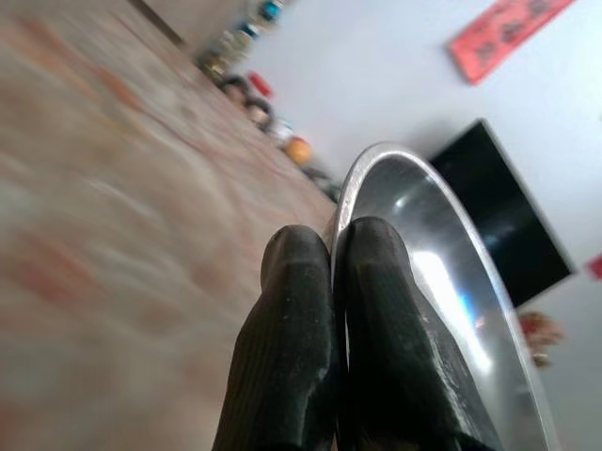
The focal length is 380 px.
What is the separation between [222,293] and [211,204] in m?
0.12

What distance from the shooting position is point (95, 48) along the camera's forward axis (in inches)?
16.96

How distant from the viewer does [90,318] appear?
0.649ft

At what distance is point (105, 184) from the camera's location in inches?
11.04

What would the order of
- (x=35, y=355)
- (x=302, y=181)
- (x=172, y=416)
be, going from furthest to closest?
1. (x=302, y=181)
2. (x=172, y=416)
3. (x=35, y=355)

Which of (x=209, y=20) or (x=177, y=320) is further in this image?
(x=209, y=20)

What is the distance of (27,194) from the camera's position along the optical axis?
0.720ft

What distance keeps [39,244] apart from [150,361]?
0.282 ft

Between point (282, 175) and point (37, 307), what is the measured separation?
1.852ft

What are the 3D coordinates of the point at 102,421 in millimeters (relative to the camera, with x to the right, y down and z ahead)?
(-89, 87, 169)

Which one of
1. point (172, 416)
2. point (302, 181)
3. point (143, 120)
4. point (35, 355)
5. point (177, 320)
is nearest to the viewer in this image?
point (35, 355)

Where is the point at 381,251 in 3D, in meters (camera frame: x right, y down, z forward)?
(0.017, 0.006, 0.082)

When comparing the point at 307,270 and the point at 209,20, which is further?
the point at 209,20

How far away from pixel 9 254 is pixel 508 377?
0.871ft

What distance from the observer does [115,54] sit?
0.46 metres

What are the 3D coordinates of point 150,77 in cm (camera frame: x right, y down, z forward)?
(-20.3, -19.7, 50.5)

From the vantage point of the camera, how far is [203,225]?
35.6 cm

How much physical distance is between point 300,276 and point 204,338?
20.5 cm

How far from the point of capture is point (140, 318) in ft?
0.73

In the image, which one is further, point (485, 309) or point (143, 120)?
point (143, 120)

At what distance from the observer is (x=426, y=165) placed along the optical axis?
0.588 ft

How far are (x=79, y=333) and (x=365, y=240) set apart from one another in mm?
167

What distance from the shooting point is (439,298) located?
0.21 m
